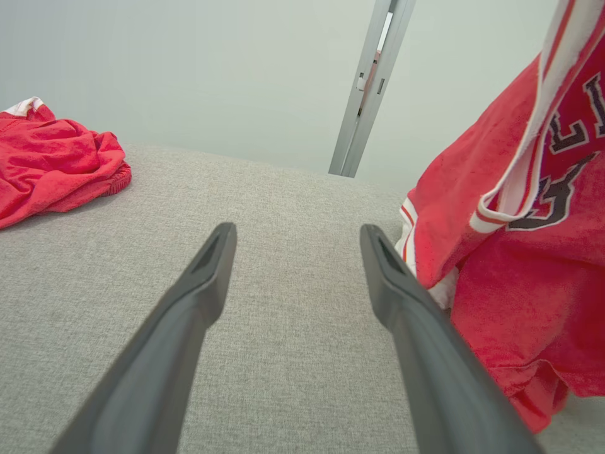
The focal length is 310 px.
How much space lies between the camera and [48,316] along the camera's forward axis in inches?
7.73

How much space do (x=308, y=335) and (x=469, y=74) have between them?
0.75 metres

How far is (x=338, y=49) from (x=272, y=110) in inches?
7.78

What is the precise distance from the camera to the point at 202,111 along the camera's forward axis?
2.348 feet

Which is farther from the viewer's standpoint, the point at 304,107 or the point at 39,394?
the point at 304,107

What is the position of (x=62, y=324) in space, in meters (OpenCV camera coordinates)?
(-0.159, 0.065, 0.194)

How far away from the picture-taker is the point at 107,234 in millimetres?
266

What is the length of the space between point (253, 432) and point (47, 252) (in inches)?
8.34

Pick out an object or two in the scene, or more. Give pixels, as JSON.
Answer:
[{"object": "jersey", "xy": [578, 239]}]

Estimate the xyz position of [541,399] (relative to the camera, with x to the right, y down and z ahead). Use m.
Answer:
(0.161, 0.116, 0.210)

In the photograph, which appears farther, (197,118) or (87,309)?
(197,118)

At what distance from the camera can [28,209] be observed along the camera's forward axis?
0.812ft

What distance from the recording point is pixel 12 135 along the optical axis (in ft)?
0.92

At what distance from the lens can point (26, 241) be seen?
239mm

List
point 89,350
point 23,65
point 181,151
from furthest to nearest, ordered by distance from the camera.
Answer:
point 23,65, point 181,151, point 89,350

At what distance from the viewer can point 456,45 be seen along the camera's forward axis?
67.2 cm

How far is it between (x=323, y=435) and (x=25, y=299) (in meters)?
0.22

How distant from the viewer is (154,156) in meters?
0.42
